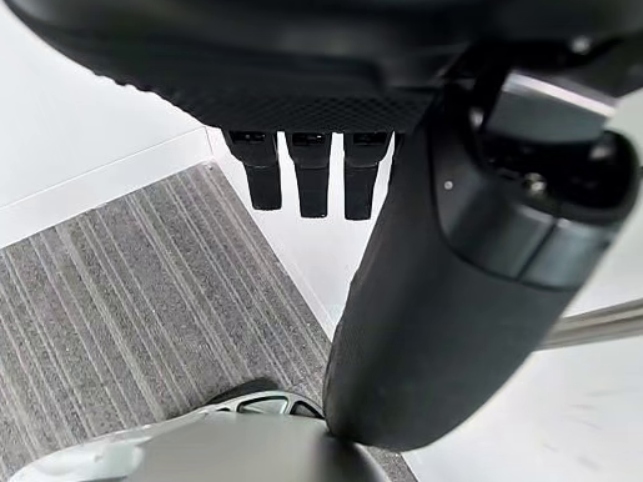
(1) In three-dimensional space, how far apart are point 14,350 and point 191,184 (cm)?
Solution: About 37.0 centimetres
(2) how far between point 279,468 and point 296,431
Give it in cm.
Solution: About 1.3 centimetres
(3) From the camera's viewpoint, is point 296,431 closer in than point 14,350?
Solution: Yes
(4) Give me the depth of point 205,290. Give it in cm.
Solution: About 64.0 centimetres
